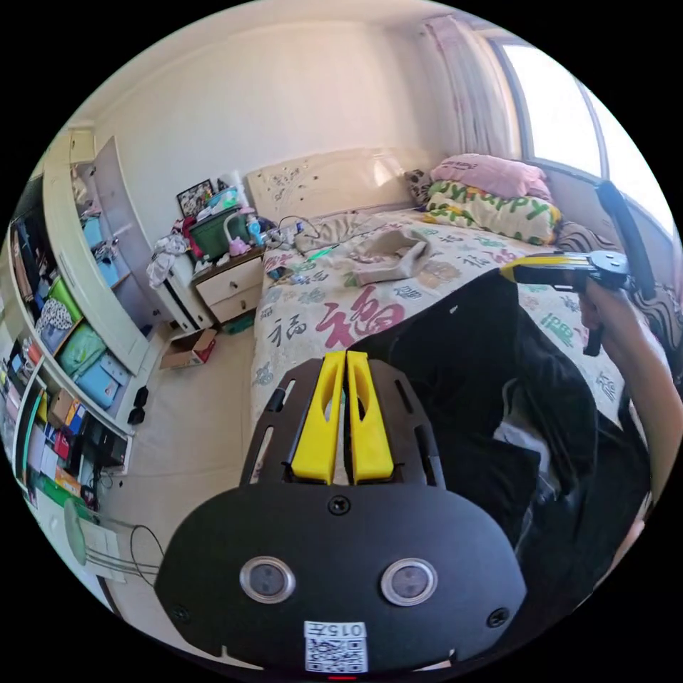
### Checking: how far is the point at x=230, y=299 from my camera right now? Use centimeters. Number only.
124.7

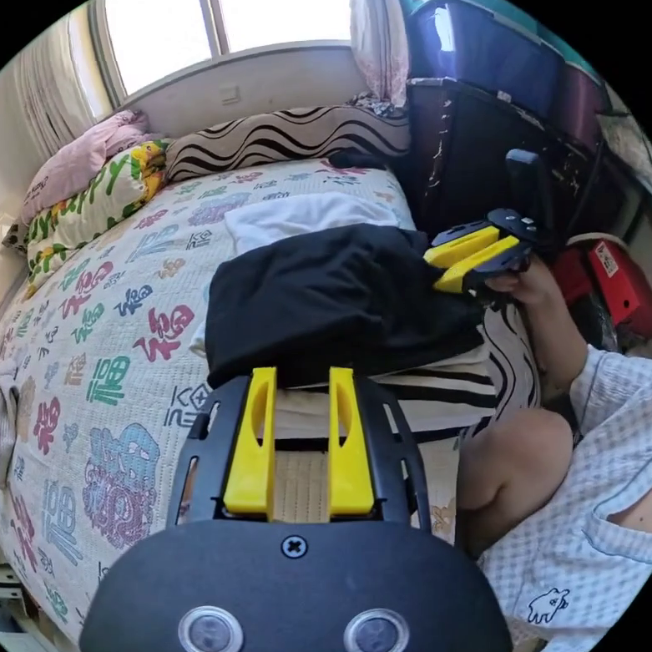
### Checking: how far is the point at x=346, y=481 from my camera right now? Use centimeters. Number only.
6.1

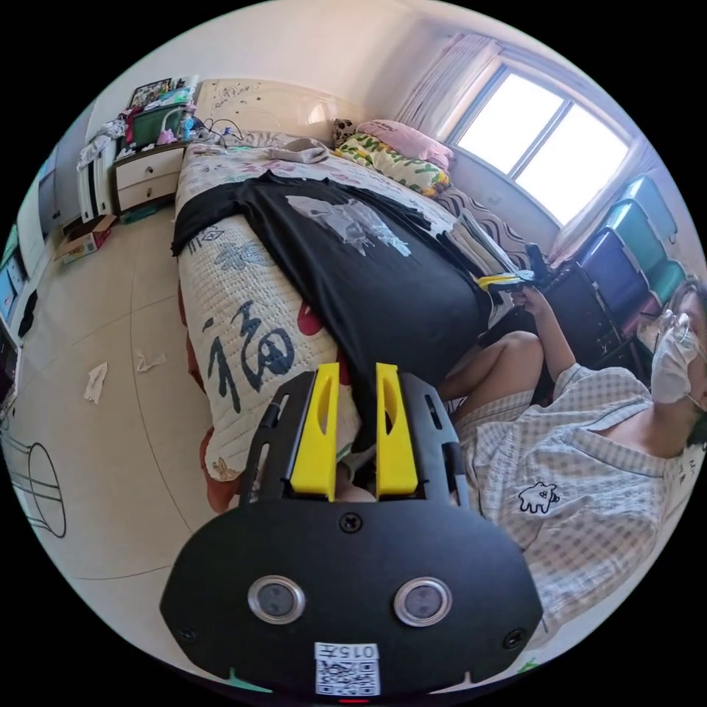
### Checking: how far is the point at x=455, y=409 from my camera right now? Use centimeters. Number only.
68.7

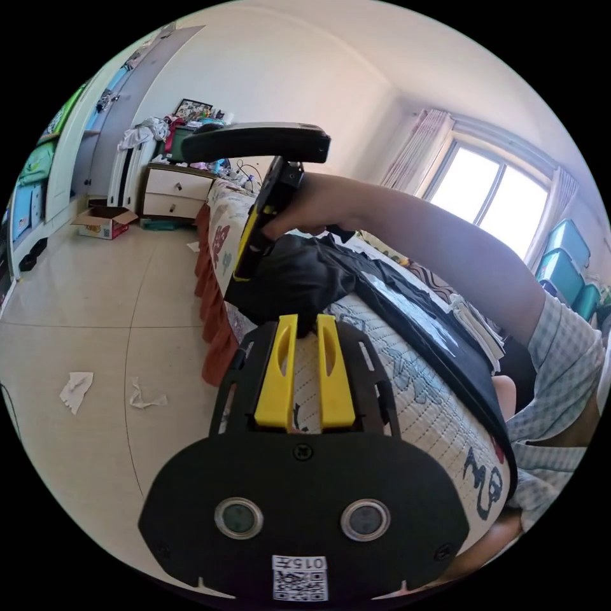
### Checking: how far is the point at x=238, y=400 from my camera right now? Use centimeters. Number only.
6.5

